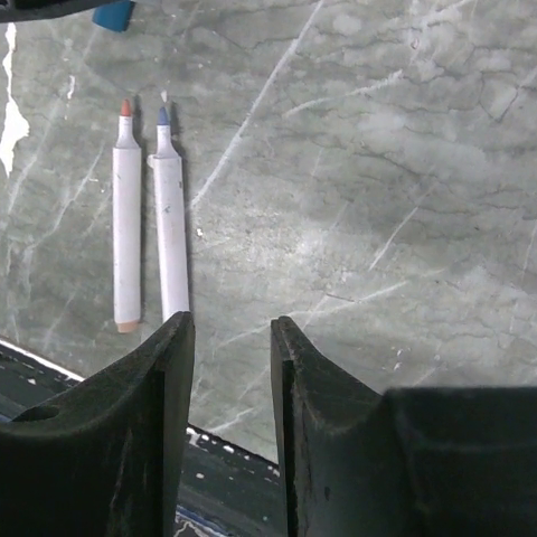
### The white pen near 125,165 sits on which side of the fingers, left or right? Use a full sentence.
To reach the white pen near 125,165, the hand has to go left.

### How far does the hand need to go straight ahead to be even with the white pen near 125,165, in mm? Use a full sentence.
For the fingertips to be even with the white pen near 125,165, the arm must advance 91 mm.

